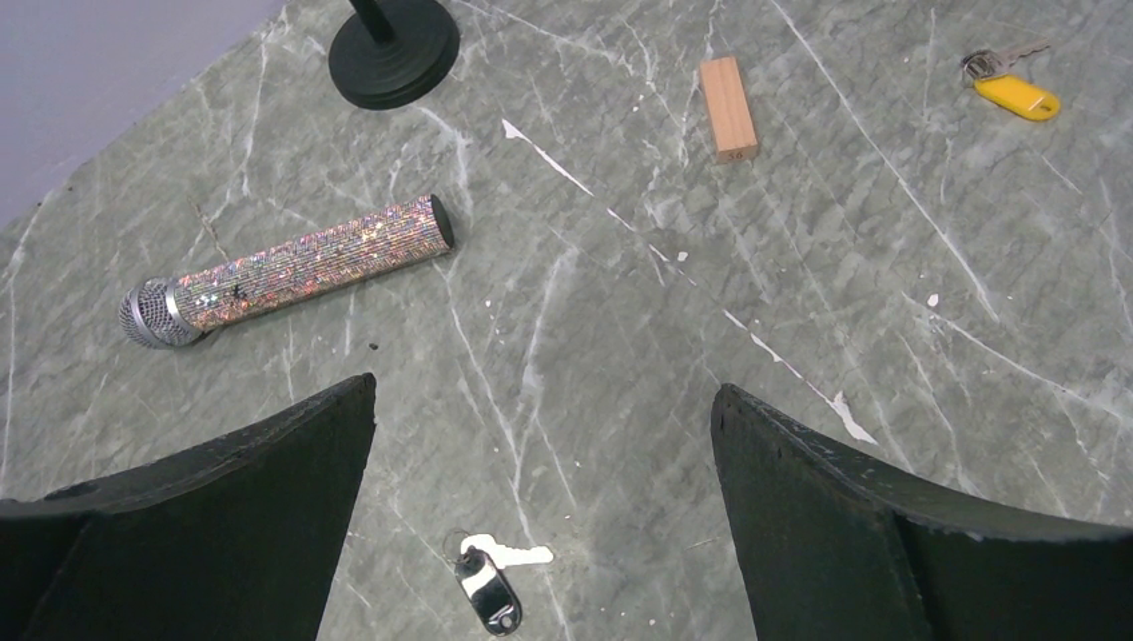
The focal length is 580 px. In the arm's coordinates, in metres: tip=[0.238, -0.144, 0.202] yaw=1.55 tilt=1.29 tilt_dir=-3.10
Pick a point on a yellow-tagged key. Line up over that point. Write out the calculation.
Yellow-tagged key: pixel (1025, 99)
Going straight down, the gripper lands at: (622, 485)
Gap right in the picture ≈ 0.253 m
Gap up in the picture ≈ 0.221 m
Picture right, in the arm's axes = (cos(yaw), sin(yaw)) = (cos(1.55), sin(1.55)) = (0.021, 1.000)
Picture up, in the arm's axes = (-sin(yaw), cos(yaw)) = (-1.000, 0.021)
Move = gap right · picture right + gap up · picture up = 0.253 · (0.021, 1.000) + 0.221 · (-1.000, 0.021) = (-0.216, 0.258) m
Target = tip + move = (0.238, -0.144) + (-0.216, 0.258) = (0.022, 0.114) m
Distance to move = √((-0.216)² + 0.258²) = 0.336 m
Lined up before the move (within 0.02 m)? 0.336 ≥ 0.02, so no
